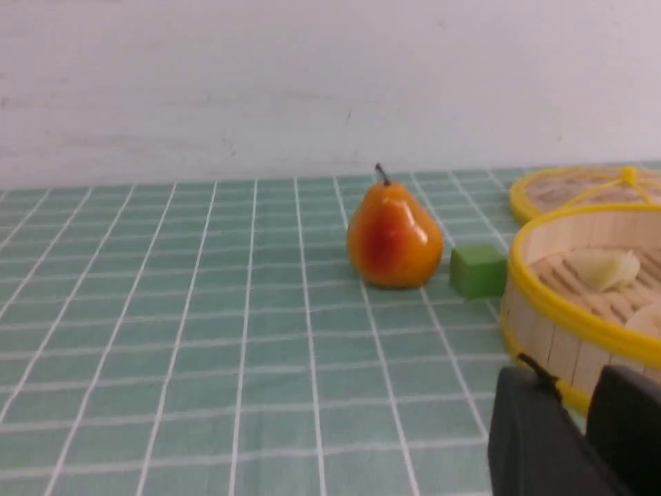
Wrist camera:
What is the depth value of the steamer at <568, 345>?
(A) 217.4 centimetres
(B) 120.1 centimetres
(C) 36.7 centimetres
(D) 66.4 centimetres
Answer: (C)
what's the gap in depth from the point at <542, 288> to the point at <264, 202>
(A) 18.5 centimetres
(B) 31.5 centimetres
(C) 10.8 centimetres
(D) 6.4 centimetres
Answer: (B)
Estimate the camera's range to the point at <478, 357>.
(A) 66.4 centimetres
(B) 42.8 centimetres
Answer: (B)
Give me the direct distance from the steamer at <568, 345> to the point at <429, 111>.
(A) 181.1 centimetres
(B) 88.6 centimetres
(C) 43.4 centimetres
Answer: (C)
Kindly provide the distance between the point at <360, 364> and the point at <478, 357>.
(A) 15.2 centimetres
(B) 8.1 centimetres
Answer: (B)
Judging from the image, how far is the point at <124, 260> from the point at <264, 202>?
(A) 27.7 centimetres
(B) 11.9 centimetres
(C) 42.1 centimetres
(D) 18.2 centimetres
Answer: (D)
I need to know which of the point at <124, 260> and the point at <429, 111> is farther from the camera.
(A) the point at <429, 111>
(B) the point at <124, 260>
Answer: (A)
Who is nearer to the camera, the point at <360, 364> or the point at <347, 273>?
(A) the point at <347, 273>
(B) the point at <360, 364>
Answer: (B)
